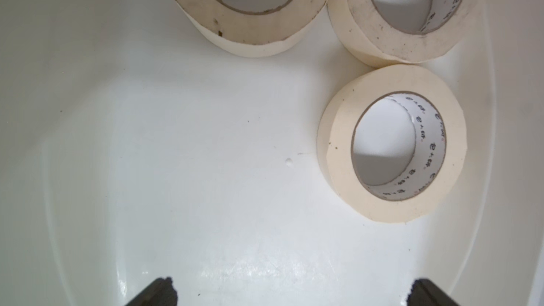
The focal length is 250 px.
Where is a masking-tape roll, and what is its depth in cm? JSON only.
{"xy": [407, 198], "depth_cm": 20.0}
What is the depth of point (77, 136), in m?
0.184
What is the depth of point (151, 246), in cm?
20.5
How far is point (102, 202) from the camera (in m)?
0.191
